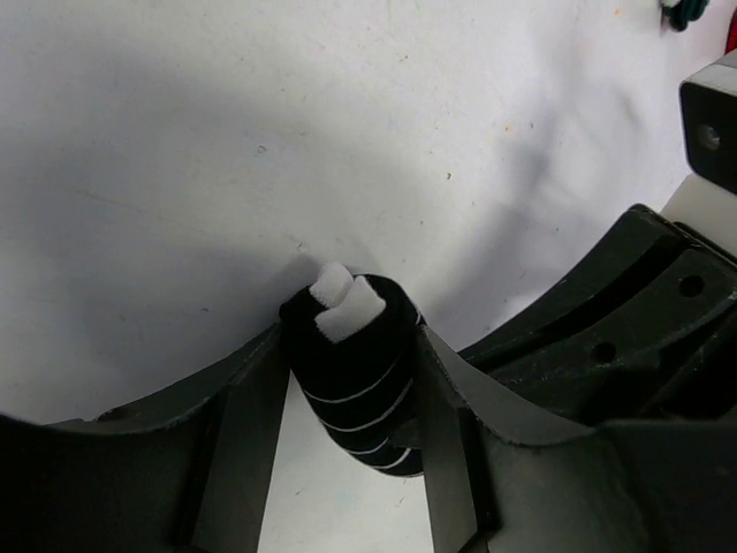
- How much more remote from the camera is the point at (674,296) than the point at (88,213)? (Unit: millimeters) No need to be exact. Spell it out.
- thirty-eight millimetres
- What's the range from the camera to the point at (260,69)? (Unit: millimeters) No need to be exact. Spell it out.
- one hundred nineteen millimetres
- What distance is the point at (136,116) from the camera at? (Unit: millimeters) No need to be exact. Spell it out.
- one hundred three millimetres
